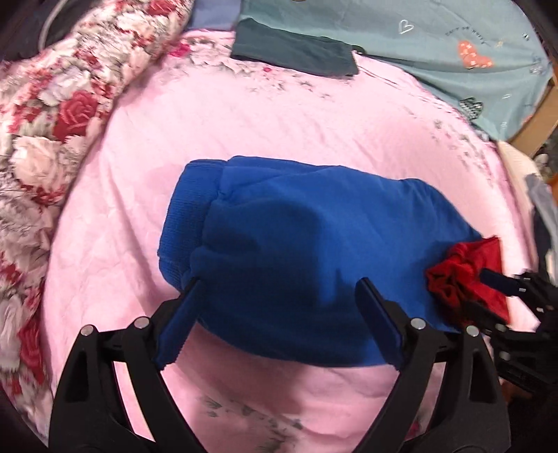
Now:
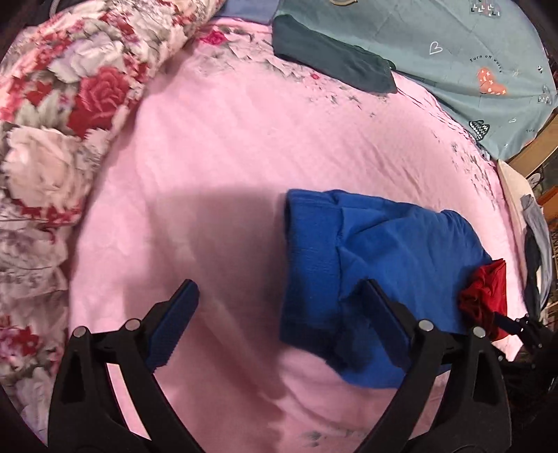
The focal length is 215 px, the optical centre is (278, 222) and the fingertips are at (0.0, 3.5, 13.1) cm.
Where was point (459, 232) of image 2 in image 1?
[424, 201]
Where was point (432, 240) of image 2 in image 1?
[371, 206]
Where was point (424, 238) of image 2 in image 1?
[356, 203]
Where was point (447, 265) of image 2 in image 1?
[405, 237]
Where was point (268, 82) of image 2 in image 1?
[217, 81]
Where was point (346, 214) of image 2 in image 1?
[227, 172]
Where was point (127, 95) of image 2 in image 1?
[97, 109]
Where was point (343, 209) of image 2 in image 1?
[226, 167]
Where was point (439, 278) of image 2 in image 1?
[389, 251]
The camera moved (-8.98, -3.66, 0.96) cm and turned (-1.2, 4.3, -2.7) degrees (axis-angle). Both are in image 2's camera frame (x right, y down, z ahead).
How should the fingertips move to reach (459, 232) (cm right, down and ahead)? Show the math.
In image 1: (424, 201)
Lens distortion: too large to triangulate
Depth: about 21.2 cm
Right of the camera: about 24.3 cm
Down from the camera: about 1.4 cm
From the fingertips = (right, down, depth) - fingertips = (24.3, 1.4, 21.2) - (0.0, 3.5, 13.1) = (24.3, -2.1, 8.1) cm
Between the fingers? no
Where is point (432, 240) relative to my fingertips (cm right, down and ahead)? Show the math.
In image 1: (371, 206)
Lens distortion: too large to triangulate
Depth: about 18.0 cm
Right of the camera: about 15.9 cm
Down from the camera: about 1.9 cm
From the fingertips = (right, down, depth) - fingertips = (15.9, 1.9, 18.0) - (0.0, 3.5, 13.1) = (15.9, -1.6, 4.9) cm
Between the fingers? no
